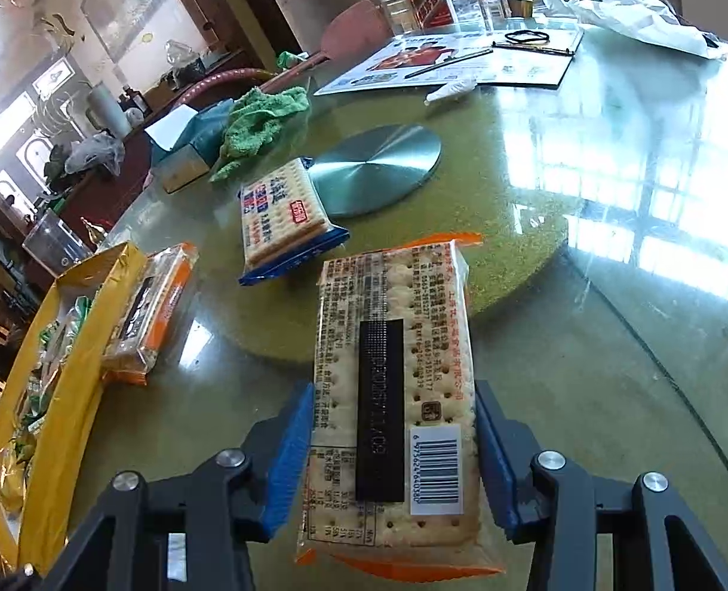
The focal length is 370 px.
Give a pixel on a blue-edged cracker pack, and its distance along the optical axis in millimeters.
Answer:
(285, 219), 222 millimeters

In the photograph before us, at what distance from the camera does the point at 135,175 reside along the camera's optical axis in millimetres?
1121

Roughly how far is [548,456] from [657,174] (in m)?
0.213

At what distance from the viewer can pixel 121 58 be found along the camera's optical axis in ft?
3.297

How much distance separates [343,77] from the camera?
0.448 metres

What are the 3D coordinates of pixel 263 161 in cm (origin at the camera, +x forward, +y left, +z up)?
(36.7, 10.9, 14.3)

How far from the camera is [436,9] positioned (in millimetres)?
531

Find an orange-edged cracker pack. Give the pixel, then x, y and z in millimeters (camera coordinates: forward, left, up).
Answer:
(392,412), at (104, -8, -34)

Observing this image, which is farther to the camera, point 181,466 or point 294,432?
point 181,466

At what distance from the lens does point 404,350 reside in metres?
0.111

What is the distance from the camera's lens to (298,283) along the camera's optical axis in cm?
23.0

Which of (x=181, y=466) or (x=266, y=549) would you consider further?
(x=181, y=466)

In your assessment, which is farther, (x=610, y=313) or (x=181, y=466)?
(x=181, y=466)

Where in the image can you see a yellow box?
[75,381]

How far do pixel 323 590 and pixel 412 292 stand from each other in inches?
5.55

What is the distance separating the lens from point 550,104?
0.244 meters

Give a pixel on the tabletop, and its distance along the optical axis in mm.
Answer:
(660, 292), 141 mm

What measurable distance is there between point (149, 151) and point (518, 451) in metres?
1.484

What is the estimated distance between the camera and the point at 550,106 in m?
0.241

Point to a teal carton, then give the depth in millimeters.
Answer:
(192,142), 378 millimeters

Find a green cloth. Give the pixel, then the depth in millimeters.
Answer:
(261, 121), 382 millimeters

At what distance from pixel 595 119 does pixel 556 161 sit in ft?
0.227

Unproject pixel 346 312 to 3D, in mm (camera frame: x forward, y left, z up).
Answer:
(126, 6, -6)
